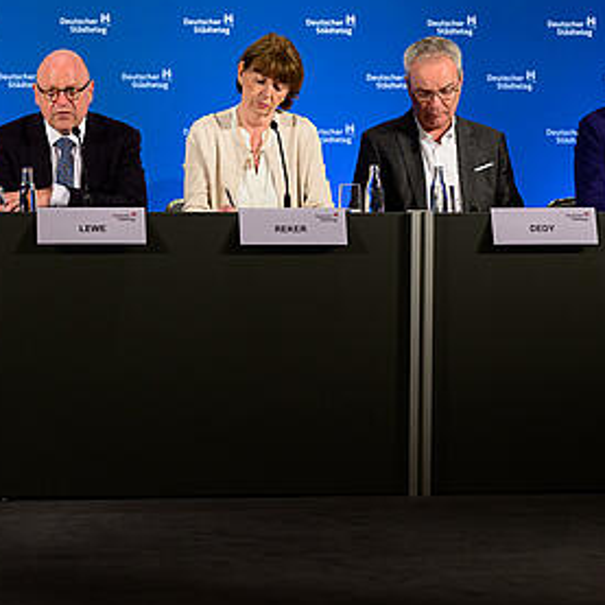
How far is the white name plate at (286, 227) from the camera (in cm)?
389.5
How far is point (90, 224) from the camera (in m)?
3.863
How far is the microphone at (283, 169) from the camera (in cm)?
532.6
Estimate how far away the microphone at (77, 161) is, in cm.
565.2
